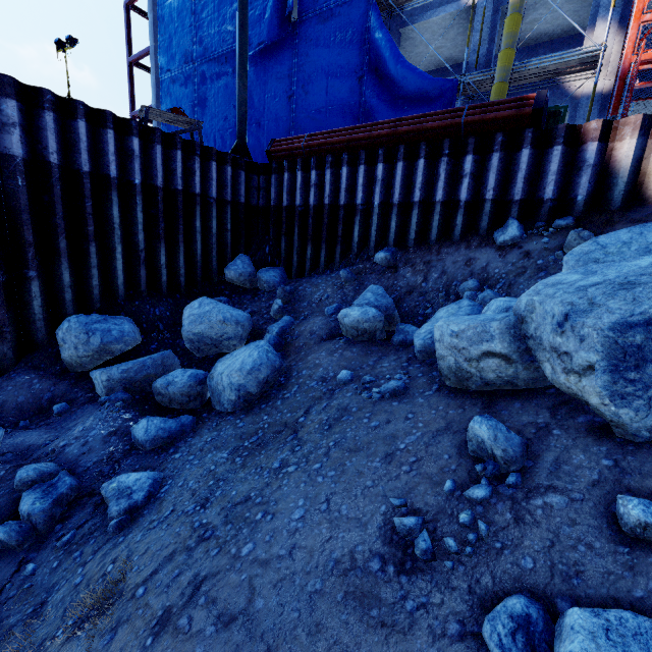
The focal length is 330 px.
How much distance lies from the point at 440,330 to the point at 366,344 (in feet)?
6.37

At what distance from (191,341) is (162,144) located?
4801 millimetres

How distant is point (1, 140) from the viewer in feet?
18.2

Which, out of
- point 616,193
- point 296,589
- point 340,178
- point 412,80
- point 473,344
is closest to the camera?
point 296,589

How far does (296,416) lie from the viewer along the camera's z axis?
13.4ft

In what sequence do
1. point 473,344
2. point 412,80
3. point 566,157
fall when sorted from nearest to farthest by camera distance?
1. point 473,344
2. point 566,157
3. point 412,80

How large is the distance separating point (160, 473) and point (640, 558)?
4.33 meters

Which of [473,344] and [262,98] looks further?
[262,98]

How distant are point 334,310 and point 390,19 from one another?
619 inches

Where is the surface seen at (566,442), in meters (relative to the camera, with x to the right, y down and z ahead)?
(1.61, 0.78, 2.18)

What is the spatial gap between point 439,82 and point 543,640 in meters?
15.2

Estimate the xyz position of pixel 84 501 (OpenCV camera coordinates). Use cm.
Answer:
(-294, 214, 396)

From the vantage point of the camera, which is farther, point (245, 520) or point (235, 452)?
point (235, 452)

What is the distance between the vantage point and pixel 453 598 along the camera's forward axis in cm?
168

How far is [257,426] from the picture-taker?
4250 millimetres

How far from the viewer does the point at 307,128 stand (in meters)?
15.8

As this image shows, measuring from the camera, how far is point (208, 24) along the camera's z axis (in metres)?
18.6

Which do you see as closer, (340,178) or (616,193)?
(616,193)

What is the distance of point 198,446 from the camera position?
4301mm

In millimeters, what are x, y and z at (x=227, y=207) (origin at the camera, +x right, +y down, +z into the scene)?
(-2804, -3385, 9297)

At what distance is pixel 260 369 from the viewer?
4707mm

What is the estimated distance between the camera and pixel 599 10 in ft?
35.4

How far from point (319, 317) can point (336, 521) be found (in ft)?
15.4
